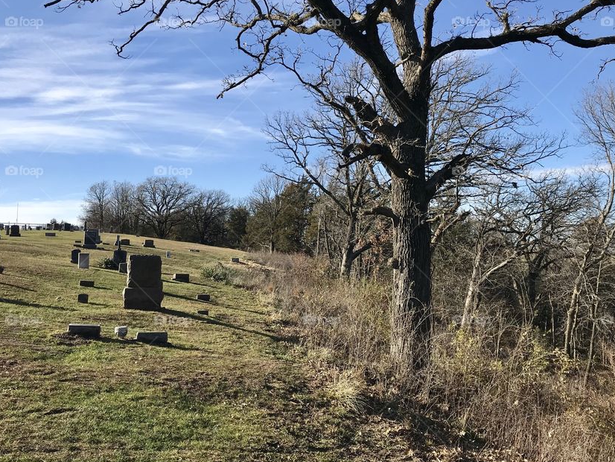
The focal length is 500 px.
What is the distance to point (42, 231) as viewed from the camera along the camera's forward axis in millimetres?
43456

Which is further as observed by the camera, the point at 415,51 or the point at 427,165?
the point at 427,165

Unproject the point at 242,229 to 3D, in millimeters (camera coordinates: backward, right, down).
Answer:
(-73396, -9476, -285)

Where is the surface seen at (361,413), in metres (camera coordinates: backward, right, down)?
(-7.26, 0.77, 2.59)

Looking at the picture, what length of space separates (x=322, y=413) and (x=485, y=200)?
57.4 feet

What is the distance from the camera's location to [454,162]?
8907 millimetres

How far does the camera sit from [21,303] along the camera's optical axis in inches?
478

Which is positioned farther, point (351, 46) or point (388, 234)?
point (388, 234)

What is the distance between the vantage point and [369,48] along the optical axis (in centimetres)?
815

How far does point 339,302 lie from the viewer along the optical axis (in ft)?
44.4

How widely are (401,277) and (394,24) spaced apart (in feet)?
14.8

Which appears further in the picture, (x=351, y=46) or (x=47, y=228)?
(x=47, y=228)

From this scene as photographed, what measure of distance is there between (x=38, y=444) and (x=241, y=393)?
2810mm

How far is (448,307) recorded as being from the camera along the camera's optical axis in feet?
66.1

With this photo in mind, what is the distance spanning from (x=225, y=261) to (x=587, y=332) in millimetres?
22086

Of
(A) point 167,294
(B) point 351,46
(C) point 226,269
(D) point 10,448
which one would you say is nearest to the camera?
(D) point 10,448

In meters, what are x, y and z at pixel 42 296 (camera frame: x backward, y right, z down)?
(-13.56, -7.11, 1.74)

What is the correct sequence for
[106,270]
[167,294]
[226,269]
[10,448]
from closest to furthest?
[10,448] → [167,294] → [106,270] → [226,269]

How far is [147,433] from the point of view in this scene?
230 inches

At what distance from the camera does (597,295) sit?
22.1 meters

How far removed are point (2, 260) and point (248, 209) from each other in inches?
2227

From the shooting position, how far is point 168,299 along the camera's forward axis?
15.9 m

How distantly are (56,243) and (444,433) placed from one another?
28.5 m
